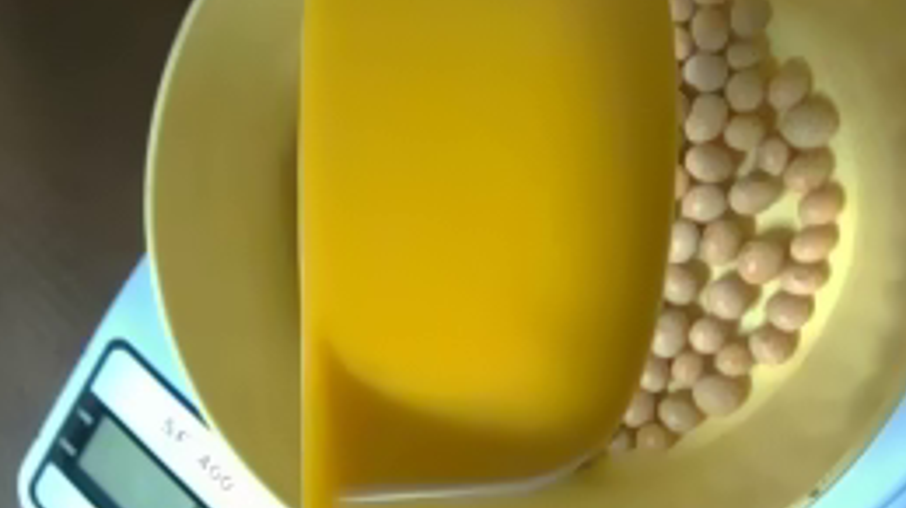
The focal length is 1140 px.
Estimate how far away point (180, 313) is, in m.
0.190
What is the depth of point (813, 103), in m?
0.176
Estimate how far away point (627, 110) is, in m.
0.092
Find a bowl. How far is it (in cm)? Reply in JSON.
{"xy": [897, 106], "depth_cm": 14.7}
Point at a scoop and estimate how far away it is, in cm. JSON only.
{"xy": [463, 162], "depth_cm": 8.9}
